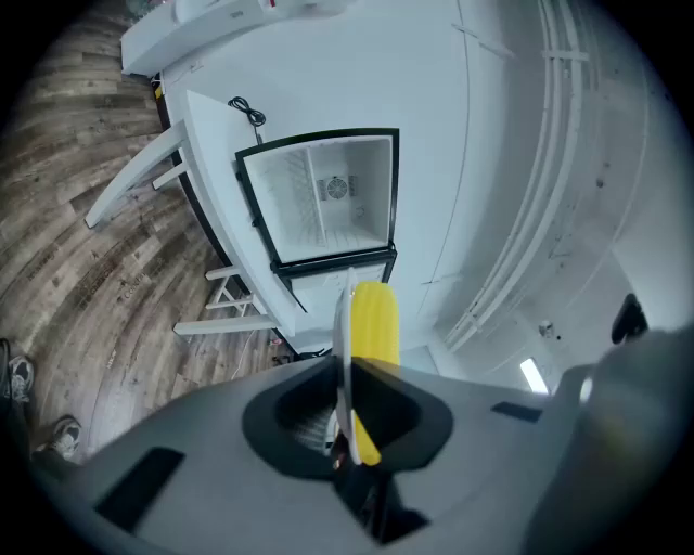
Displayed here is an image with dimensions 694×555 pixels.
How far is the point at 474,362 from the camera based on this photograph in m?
2.369

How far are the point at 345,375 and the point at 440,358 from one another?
333.9cm

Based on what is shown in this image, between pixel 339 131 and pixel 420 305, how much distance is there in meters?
2.409

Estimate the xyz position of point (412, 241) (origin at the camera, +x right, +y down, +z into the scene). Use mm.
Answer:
(624, -357, 1493)

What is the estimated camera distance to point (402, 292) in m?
2.007

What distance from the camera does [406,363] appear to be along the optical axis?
265.9 cm

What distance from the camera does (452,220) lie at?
1388mm

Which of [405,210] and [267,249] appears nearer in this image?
[267,249]

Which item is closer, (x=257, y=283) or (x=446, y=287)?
(x=257, y=283)

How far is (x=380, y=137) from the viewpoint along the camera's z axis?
0.363 metres

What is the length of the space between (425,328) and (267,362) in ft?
9.276

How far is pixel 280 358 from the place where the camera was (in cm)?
194.4

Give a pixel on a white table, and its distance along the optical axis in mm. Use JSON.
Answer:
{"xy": [206, 183], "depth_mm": 269}

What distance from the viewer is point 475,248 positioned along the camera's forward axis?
168.1 centimetres

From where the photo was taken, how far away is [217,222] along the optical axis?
34.2cm

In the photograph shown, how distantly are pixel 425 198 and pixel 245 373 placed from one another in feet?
7.156

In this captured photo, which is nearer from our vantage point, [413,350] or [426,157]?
[426,157]

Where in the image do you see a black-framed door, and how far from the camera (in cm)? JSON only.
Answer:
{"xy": [338, 284], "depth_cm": 72.4}

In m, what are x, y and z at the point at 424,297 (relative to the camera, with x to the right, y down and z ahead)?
(1.093, 0.277, 2.196)
